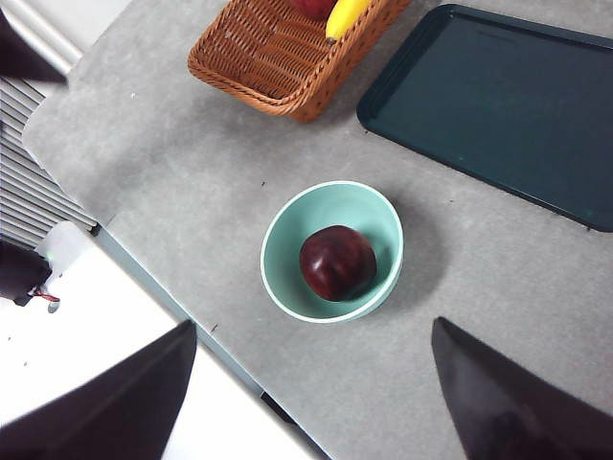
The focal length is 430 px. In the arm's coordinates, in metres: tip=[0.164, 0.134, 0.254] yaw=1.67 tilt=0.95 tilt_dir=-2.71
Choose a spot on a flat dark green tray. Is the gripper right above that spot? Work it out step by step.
Flat dark green tray: pixel (498, 106)
Where the gripper would land: (446, 417)
Error right in the picture ≈ 0.082 m
Error up in the picture ≈ 0.252 m
Picture right, in the arm's axes = (cos(yaw), sin(yaw)) = (cos(1.67), sin(1.67)) = (-0.099, 0.995)
Picture up, in the arm's axes = (-sin(yaw), cos(yaw)) = (-0.995, -0.099)
Move = error right * picture right + error up * picture up = 0.082 * (-0.099, 0.995) + 0.252 * (-0.995, -0.099) = (-0.259, 0.057) m
New position = tip + move = (0.164, 0.134) + (-0.259, 0.057) = (-0.095, 0.191) m
Distance to move = sqrt((-0.259)^2 + 0.057^2) = 0.265 m
Lined up (within 0.02 m)? 0.265 >= 0.02, so no
